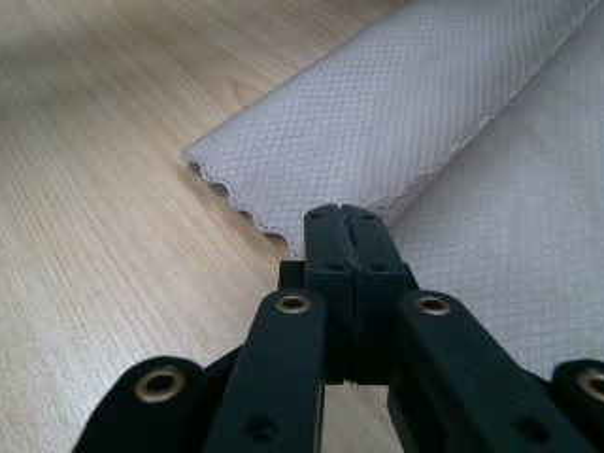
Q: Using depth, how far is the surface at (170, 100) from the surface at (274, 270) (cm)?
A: 10 centimeters.
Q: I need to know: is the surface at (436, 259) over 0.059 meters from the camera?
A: Yes.
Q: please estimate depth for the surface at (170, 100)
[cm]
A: 18 centimeters.
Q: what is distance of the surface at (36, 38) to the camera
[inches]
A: 8 inches.
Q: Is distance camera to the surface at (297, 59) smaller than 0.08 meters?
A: No.
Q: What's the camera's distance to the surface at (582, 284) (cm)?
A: 10 centimeters.
